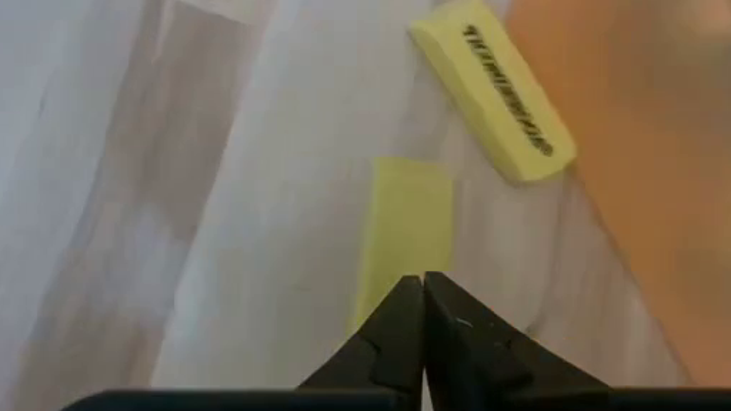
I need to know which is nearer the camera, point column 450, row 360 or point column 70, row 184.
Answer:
point column 450, row 360
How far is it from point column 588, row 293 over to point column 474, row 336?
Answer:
8.2 centimetres
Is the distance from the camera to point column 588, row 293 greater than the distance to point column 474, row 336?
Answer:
yes
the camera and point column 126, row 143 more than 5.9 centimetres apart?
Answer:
yes
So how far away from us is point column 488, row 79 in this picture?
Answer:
12.9 centimetres
